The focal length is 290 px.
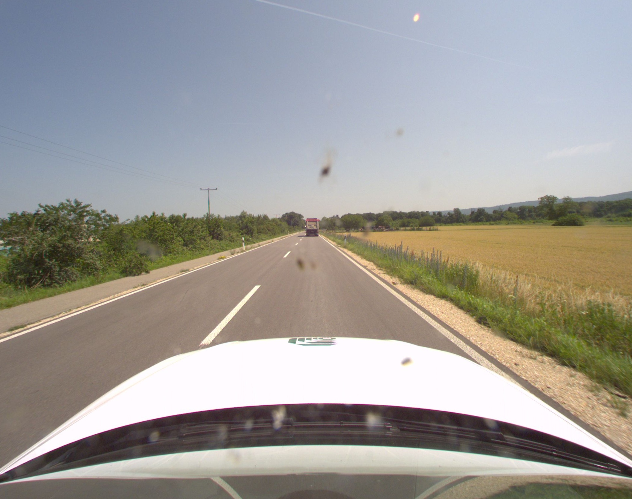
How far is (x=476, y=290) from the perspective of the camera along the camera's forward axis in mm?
7652

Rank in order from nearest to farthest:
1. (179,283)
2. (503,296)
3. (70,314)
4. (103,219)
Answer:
1. (70,314)
2. (503,296)
3. (179,283)
4. (103,219)

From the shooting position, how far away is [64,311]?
23.0 feet

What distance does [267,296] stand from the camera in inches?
267

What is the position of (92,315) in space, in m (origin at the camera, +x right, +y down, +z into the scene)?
(-4.52, 1.29, 5.84)

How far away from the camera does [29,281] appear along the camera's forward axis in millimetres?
9546

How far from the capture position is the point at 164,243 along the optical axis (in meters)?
19.5

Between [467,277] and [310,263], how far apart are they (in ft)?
21.5

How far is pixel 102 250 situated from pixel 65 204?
113 feet

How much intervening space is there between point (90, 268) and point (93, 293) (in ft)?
11.9

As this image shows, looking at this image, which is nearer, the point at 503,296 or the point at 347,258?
the point at 503,296

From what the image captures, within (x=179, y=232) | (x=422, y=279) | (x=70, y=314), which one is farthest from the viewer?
(x=179, y=232)

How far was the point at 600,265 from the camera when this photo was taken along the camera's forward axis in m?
14.0

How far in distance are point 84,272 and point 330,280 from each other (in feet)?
34.4

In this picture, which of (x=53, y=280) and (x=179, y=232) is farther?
(x=179, y=232)

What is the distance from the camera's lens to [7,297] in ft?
28.4

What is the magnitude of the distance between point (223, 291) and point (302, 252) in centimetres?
1158

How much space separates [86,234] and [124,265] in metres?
3.51

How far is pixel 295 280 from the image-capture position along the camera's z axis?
862 cm

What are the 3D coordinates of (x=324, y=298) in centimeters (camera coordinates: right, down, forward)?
(18, 106, 662)

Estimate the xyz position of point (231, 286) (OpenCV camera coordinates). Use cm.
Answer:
(-236, 101, 808)

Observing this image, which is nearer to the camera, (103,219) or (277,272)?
(277,272)

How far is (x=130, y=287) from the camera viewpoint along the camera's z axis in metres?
10.2
